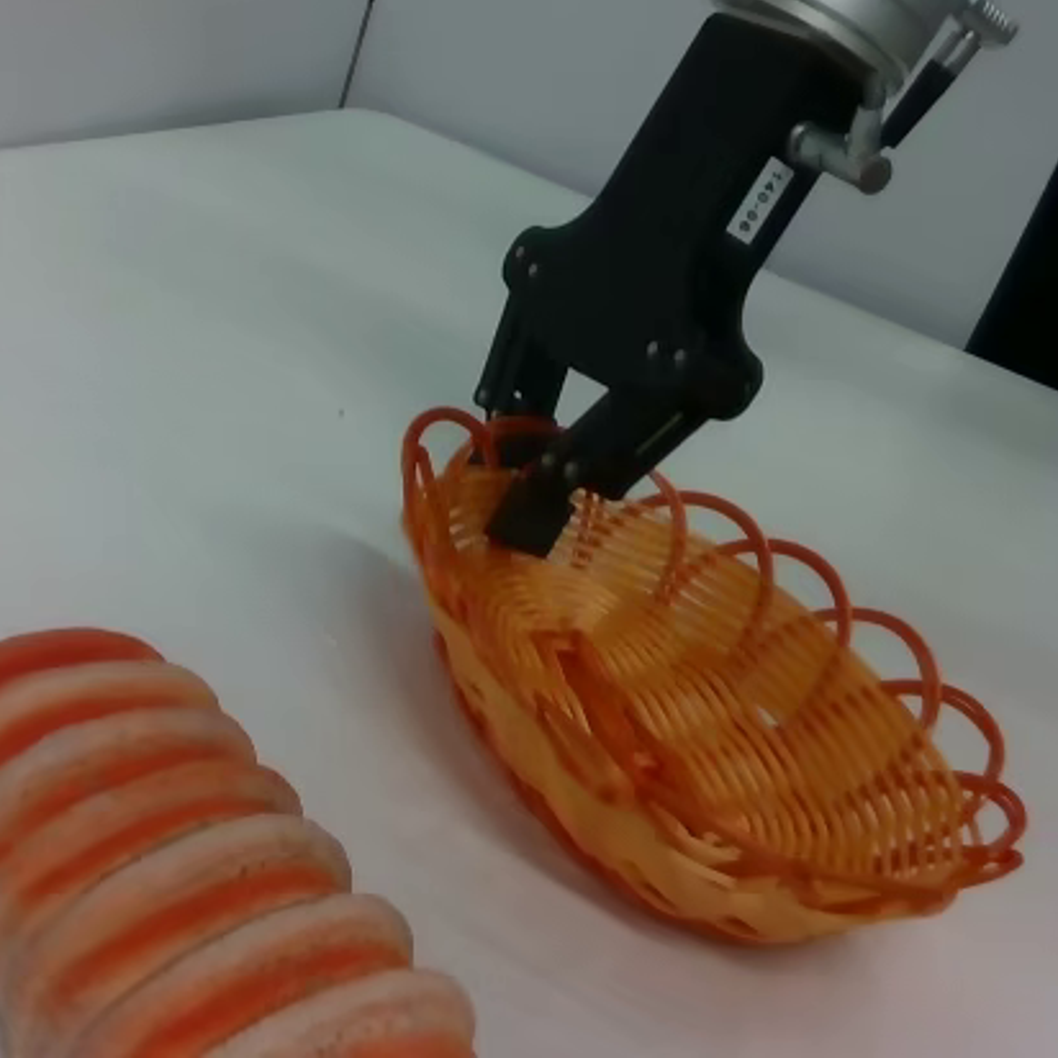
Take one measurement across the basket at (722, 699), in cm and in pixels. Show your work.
True size ≈ 16.0 cm
Edges: (402, 473), (946, 902)
Size in the image = √((946 − 402)² + (902 − 473)²) = 693 px
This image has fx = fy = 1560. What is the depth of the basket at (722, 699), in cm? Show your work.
Distance = focal length × true size / size in the image = 1560 × 16.0 / 693 = 36.0 cm
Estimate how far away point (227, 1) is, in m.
0.76
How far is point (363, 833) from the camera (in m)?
0.32
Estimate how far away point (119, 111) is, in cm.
71.9
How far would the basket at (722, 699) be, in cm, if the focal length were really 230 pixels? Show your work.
Distance = focal length × true size / size in the image = 230 × 16.0 / 693 = 5.3 cm
